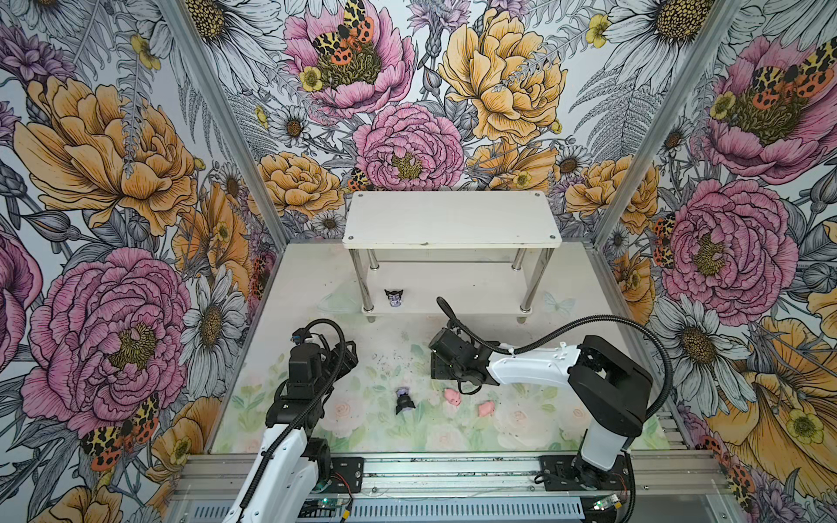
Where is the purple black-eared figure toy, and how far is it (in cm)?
(395, 297), 92.7 cm
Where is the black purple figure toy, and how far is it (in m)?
(403, 401), 0.838 m
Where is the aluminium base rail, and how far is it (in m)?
(416, 473), 0.767 m
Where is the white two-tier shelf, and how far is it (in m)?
(416, 253), 1.177 m
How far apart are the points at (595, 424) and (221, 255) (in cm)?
95.3
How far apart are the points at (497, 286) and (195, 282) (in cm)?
80.7
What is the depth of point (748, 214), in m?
0.704
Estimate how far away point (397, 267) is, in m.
1.070
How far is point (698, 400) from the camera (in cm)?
83.7
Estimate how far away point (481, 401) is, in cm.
86.4
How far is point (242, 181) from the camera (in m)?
0.997
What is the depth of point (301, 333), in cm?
73.6
